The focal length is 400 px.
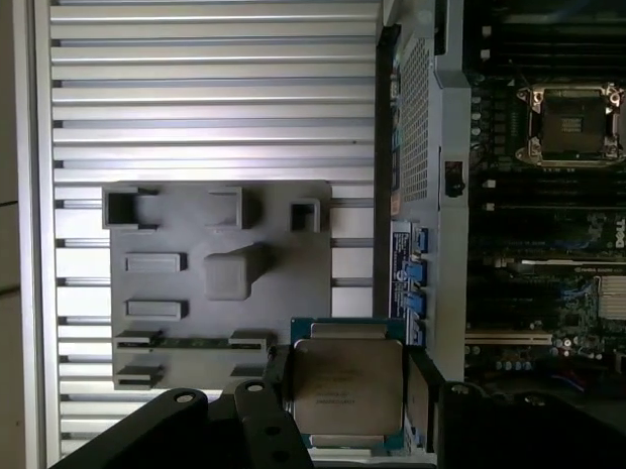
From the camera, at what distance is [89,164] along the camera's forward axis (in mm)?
400

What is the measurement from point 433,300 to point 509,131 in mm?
220

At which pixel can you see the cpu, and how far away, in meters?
(346, 387), 0.155 meters

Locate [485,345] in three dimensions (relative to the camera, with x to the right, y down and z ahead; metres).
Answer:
(0.159, 0.103, 0.364)

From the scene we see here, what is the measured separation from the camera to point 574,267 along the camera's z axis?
0.985ft

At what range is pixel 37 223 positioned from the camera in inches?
16.04

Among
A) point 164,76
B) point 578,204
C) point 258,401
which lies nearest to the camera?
point 258,401

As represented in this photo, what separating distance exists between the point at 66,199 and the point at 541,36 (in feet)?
1.587

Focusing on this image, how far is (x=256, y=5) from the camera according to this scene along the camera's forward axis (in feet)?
1.281

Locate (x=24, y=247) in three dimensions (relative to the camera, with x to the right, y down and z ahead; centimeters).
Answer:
(-29.2, 1.3, 40.3)

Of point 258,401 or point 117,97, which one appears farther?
point 117,97

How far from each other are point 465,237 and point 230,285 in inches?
5.69

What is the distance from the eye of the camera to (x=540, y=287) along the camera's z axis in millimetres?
371

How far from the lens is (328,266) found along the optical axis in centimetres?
39.3

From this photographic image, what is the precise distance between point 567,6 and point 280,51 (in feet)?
0.846

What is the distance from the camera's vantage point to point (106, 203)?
35.7 centimetres

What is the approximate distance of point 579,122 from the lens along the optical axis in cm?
36.3

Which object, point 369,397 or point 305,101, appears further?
point 305,101
